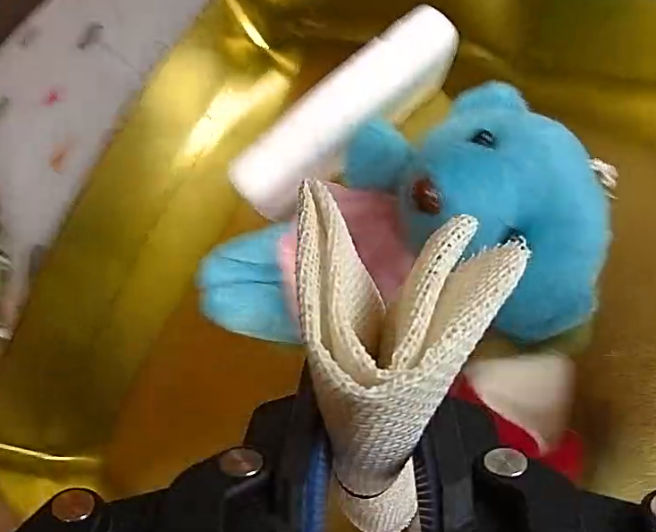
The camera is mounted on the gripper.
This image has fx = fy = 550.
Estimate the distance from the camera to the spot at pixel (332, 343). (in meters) 0.09 m
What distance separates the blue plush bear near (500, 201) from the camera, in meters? 0.14 m
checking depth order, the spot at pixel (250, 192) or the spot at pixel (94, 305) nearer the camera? The spot at pixel (250, 192)
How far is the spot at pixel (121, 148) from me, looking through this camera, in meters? 0.25 m
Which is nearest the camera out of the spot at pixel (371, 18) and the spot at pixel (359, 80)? The spot at pixel (359, 80)
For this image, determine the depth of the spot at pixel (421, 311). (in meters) 0.09 m
